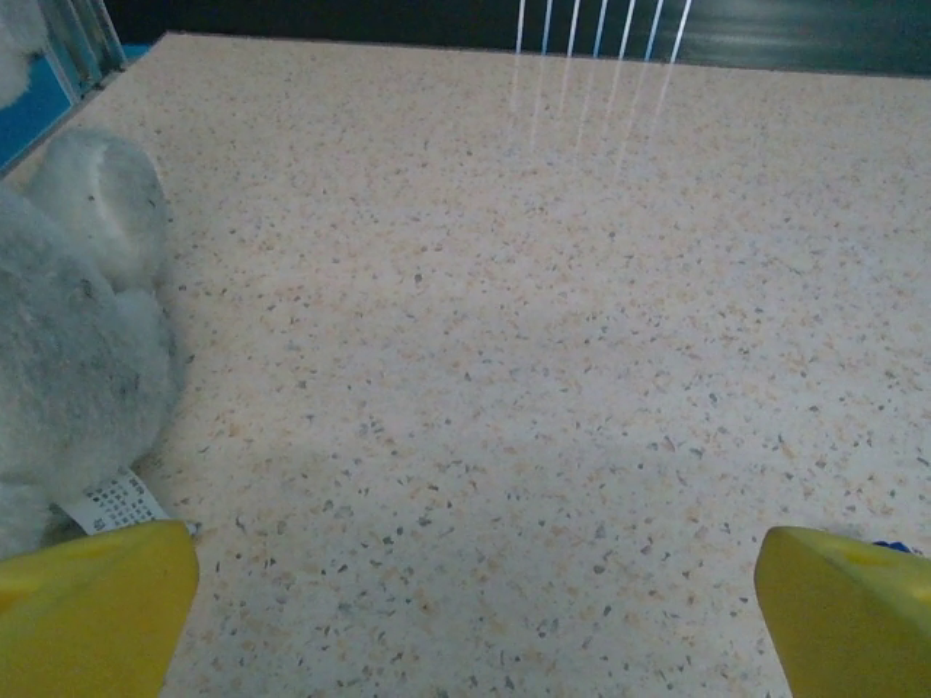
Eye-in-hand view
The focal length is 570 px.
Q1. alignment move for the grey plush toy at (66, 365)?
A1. 9.6 cm to the left and 0.9 cm up

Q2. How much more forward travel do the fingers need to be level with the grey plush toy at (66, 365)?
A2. 4.7 cm

